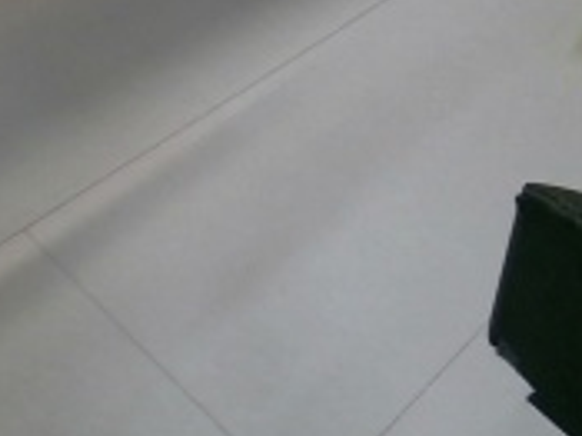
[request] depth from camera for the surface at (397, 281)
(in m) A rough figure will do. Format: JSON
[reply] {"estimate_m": 0.18}
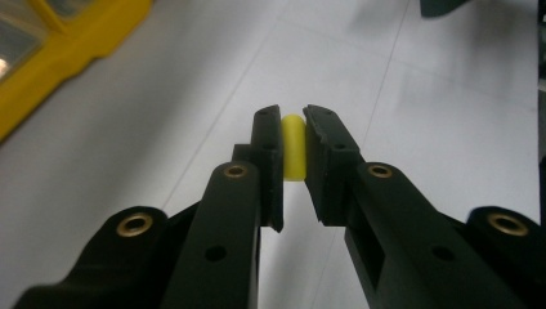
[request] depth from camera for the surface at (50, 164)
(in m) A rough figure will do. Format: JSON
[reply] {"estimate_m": 0.16}
